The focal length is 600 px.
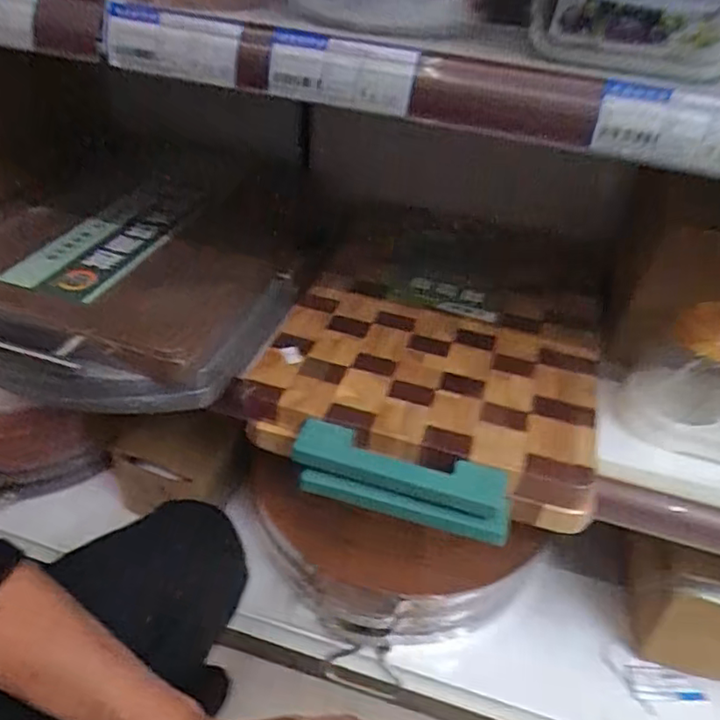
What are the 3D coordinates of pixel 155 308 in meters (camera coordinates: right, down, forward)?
(-0.186, -0.047, 0.546)

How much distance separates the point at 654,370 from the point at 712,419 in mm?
61

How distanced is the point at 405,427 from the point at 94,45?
34.4cm

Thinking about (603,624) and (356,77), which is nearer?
(356,77)

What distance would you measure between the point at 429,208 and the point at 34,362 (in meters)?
0.349

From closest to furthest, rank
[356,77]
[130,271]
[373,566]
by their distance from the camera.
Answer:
[356,77] < [130,271] < [373,566]

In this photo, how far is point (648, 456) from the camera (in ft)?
1.800

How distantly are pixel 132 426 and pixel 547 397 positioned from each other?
0.523 metres

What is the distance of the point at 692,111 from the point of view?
32.6 cm

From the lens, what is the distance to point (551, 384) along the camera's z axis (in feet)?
1.686

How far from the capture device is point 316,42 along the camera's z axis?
0.367 meters

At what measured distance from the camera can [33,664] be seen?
14.21 inches

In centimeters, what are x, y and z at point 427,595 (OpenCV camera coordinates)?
(7.2, 24.8, 63.4)

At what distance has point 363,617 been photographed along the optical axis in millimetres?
639

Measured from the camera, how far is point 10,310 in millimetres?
511

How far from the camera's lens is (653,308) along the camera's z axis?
542 mm

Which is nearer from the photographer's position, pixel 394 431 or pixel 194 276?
pixel 394 431

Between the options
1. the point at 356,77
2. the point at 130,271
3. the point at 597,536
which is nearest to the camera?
the point at 356,77

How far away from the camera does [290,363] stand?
1.680ft

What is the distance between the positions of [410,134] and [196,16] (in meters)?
0.161

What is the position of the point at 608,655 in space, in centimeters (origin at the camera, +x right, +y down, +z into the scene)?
(28.6, 34.0, 69.2)

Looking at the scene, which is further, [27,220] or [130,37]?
[27,220]

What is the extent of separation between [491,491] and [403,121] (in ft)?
0.843
